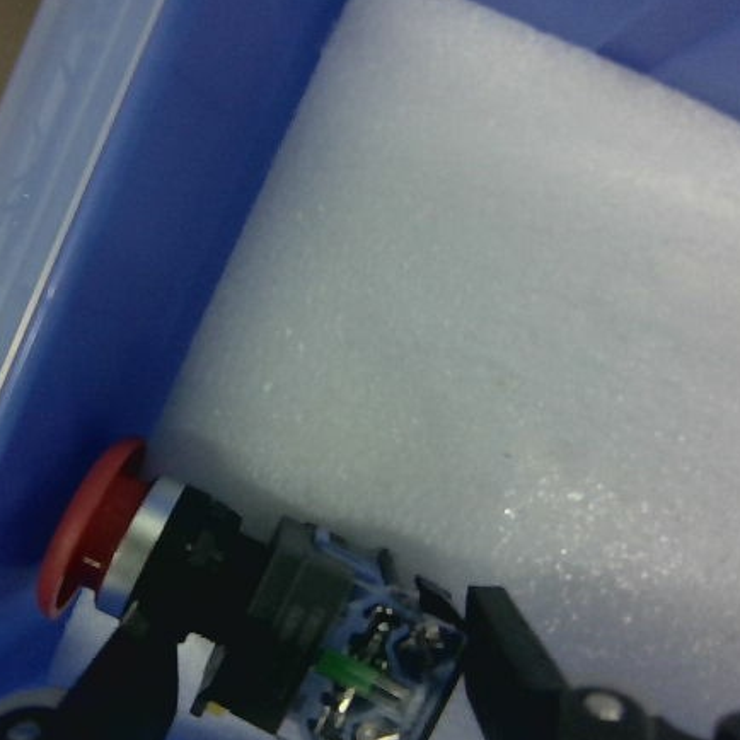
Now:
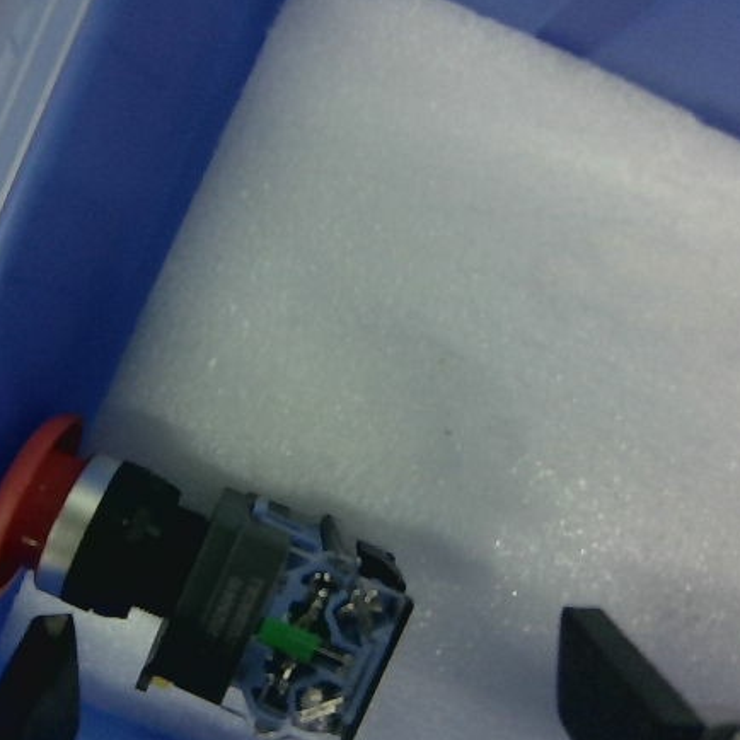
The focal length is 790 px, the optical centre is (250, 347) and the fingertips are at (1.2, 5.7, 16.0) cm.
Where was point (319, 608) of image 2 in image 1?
[380, 641]
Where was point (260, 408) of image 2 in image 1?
[315, 432]
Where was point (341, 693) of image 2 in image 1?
[398, 729]
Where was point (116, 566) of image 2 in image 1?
[180, 590]
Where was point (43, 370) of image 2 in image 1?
[104, 393]
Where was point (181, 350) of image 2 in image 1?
[236, 373]
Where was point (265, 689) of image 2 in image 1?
[320, 721]
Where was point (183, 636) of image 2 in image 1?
[241, 663]
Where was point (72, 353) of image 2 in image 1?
[131, 376]
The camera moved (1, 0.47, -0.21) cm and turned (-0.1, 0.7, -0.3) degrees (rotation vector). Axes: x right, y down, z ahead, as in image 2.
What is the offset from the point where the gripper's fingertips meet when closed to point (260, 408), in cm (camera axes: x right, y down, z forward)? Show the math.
Match in image 1: (315, 432)
Lens distortion: small
Without the rotation = (315, 432) rotated by (0.1, -0.7, 0.3) degrees = (305, 431)
Shift in x = 305 - 260 = 45 px
Pixels from centre = 305 - 250 = 55 px
Depth = (focal length * move right - pixels from centre * move ahead) / shift = (790 * 1 - 55 * (-0.21)) / 45 = (790 - (-11.55)) / 45 = 801.55 / 45 = 17.8 cm
Right of the camera = (x - centre x) * depth / focal length = (260 - 250) * 17.8 / 790 = 0.2 cm
Down from the camera = (y - centre y) * depth / focal length = (408 - 347) * 17.8 / 790 = 1.4 cm
Offset = (right, down, depth) - fingertips = (0.2, 1.4, 17.8) - (1.2, 5.7, 16.0) = (-1.0, -4.3, 1.8) cm
Between the fingers? no
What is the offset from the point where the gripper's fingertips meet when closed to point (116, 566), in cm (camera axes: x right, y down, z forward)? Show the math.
Match in image 1: (180, 590)
Lens distortion: small
Without the rotation = (180, 590) rotated by (0.1, -0.7, 0.3) degrees = (169, 588)
Shift in x = 169 - 116 = 53 px
Pixels from centre = 169 - 250 = -81 px
Depth = (focal length * move right - pixels from centre * move ahead) / shift = (790 * 1 - (-81) * (-0.21)) / 53 = (790 - 17.01) / 53 = 772.99 / 53 = 14.6 cm
Right of the camera = (x - centre x) * depth / focal length = (116 - 250) * 14.6 / 790 = -2.5 cm
Down from the camera = (y - centre y) * depth / focal length = (566 - 347) * 14.6 / 790 = 4.0 cm
Offset = (right, down, depth) - fingertips = (-2.5, 4.0, 14.6) - (1.2, 5.7, 16.0) = (-3.7, -1.7, -1.4) cm
Between the fingers? no
